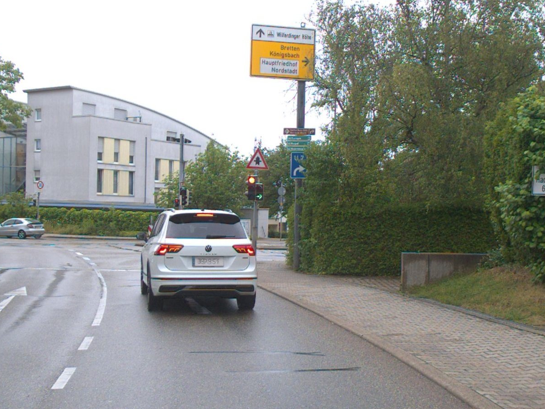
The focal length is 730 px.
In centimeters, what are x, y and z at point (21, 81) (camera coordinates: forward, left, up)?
(2101, 723, 337)

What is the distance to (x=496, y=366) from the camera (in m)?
7.62

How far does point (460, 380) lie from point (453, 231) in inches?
500

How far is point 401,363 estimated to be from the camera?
792 cm

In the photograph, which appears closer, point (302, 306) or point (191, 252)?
point (191, 252)

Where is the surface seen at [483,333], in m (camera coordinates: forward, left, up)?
(9.57, -2.74, -1.59)

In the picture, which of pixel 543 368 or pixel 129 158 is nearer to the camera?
pixel 543 368

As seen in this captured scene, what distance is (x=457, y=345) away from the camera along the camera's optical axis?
8.79m

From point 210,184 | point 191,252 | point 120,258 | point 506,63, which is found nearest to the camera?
point 191,252

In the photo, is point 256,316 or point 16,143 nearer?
point 256,316

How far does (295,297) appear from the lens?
560 inches

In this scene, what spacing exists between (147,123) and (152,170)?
5.51 meters

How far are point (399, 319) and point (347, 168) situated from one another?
9.35 meters

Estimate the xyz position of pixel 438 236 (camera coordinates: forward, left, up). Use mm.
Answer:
(19318, -4350, -805)

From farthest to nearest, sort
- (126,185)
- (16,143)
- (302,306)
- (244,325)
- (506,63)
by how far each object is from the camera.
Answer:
(16,143)
(126,185)
(506,63)
(302,306)
(244,325)

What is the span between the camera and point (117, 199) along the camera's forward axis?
68.3 metres

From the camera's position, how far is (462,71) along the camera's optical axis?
1940 centimetres

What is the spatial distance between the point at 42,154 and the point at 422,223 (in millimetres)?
56259

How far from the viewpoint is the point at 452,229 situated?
1923 centimetres

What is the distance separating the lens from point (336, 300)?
13699 millimetres

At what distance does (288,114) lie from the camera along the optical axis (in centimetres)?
2796

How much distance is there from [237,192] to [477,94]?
36.0 metres

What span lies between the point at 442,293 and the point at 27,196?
62878mm
